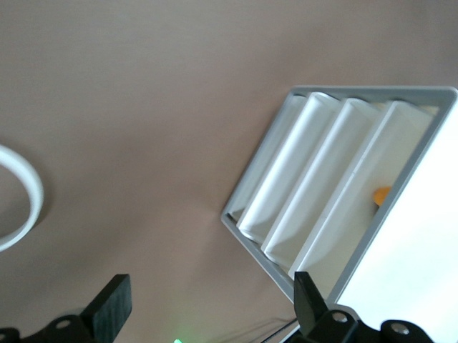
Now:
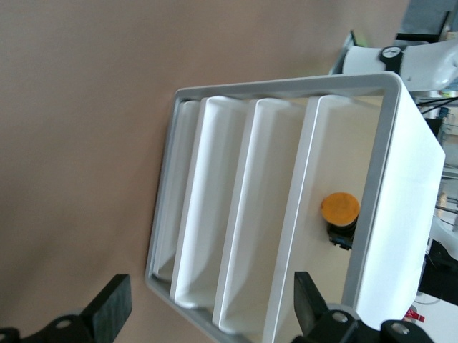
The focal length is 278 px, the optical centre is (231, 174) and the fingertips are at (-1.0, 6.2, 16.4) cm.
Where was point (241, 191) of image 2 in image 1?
[310, 167]
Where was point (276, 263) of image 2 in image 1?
[316, 223]
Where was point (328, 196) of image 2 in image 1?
[383, 186]
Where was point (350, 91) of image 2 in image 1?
[418, 99]
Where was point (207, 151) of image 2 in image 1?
[298, 132]
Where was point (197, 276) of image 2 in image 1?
[260, 222]
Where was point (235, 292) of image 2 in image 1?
[283, 238]
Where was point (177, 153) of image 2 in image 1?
[276, 132]
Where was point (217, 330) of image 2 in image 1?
[262, 254]
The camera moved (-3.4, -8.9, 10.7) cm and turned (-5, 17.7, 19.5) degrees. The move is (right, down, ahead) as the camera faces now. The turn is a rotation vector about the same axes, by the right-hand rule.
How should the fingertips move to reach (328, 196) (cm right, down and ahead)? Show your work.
Same point in image 1: (383, 186)
Lens distortion: small
Corrected for the turn = (383, 186) rotated by (5, -17.7, -19.5) degrees = (279, 129)
Shift in y = 129 - 196 = -67 px
Pixels from centre = 129 - 174 = -45 px
Depth = (focal length · move down - pixels from centre · move ahead) / shift = (278 · (-8.9) - (-45) · 10.7) / (-67) = (-2474.2 - (-481.5)) / (-67) = -1992.7 / (-67) = 29.7 cm
Right of the camera = (x - centre x) · depth / focal length = (328 - 231) · 29.7 / 278 = 10.4 cm
Down from the camera = (y - centre y) · depth / focal length = (196 - 174) · 29.7 / 278 = 2.4 cm
From the fingertips = (right, down, depth) - fingertips = (10.4, 2.4, 29.7) - (-1.0, 6.2, 16.4) = (11.4, -3.8, 13.3) cm
If I closed now, would that point be between the fingertips? no
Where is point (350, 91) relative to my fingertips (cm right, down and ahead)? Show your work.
Same point in image 1: (418, 99)
Lens distortion: small
Corrected for the turn = (418, 99) rotated by (5, -17.7, -19.5) degrees = (283, 44)
Shift in x = 283 - 350 = -67 px
Pixels from centre = 283 - 231 = 52 px
Depth = (focal length · move right - pixels from centre · move ahead) / shift = (278 · (-3.4) - 52 · 10.7) / (-67) = (-945.2 - 556.4) / (-67) = -1501.6 / (-67) = 22.4 cm
Right of the camera ≈ 9.7 cm
Down from the camera ≈ -6.8 cm
From the fingertips = (right, down, depth) - fingertips = (9.7, -6.8, 22.4) - (-1.0, 6.2, 16.4) = (10.7, -13.0, 6.0) cm
If I closed now, would that point be between the fingertips? no
